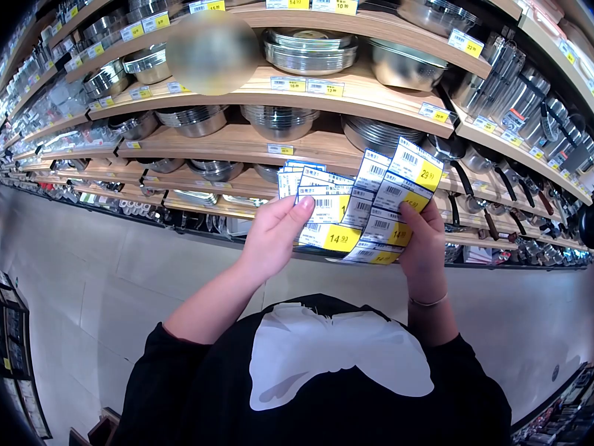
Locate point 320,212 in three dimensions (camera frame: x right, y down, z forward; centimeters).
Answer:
(2.4, -1.1, 22.8)

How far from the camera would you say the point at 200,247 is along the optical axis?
1.273m

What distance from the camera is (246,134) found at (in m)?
0.723

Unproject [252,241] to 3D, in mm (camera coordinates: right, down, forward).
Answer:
(-42, 18, 217)

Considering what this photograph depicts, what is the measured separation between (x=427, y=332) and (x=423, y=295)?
0.255 ft

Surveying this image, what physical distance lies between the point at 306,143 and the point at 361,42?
1.198 ft

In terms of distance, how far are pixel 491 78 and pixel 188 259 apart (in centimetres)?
156.9

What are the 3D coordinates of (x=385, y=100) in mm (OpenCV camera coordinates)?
(201, -283, 443)

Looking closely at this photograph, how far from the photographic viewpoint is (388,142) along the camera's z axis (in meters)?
0.587

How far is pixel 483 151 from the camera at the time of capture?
659 millimetres

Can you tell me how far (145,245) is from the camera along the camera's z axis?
133.7 centimetres

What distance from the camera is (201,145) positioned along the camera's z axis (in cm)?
73.7

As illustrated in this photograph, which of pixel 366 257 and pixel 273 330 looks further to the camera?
pixel 366 257

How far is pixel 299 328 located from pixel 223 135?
2.334 feet

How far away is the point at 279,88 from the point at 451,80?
498 mm

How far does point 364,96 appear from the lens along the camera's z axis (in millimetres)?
449

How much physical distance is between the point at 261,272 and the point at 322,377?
0.385 feet

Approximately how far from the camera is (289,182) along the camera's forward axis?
235mm

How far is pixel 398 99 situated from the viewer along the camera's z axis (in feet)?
1.463
